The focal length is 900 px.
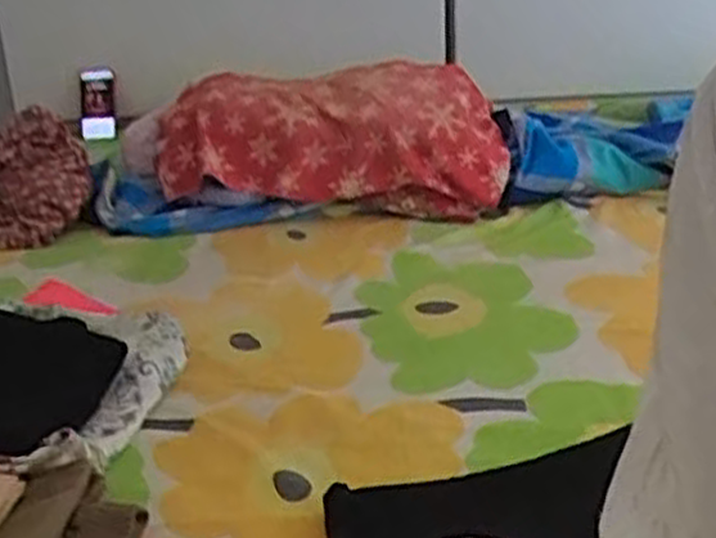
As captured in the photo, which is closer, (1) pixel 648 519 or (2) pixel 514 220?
(1) pixel 648 519

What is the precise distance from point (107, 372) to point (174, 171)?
529 millimetres

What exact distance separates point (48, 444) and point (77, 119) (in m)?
1.34

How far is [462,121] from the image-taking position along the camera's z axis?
5.045ft

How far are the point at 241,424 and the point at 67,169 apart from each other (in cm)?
80.8

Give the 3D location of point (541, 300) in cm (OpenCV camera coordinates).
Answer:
(26.0, 4.5, 126.6)

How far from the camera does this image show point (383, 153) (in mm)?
1497

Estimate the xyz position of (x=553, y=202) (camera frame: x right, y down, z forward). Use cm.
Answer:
(33.4, -11.3, 152.9)

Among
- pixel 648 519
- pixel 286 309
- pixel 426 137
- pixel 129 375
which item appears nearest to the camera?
pixel 648 519

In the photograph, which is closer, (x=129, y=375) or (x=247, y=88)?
(x=129, y=375)

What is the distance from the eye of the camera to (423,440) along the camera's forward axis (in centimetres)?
96.9

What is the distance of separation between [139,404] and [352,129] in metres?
0.66

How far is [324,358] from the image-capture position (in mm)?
1140

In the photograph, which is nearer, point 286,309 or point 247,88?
point 286,309

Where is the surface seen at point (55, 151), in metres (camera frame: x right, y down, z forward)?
(-0.541, -0.211, 1.627)

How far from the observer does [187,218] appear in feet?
5.06

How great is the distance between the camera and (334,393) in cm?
106.0

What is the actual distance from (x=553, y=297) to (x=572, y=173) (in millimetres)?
368

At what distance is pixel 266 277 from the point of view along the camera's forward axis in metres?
1.37

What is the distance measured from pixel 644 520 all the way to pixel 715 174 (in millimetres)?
175

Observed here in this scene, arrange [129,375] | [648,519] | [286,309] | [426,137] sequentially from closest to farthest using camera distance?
[648,519], [129,375], [286,309], [426,137]

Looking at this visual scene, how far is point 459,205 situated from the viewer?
1.51m

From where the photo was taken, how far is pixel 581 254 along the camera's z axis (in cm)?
139.2
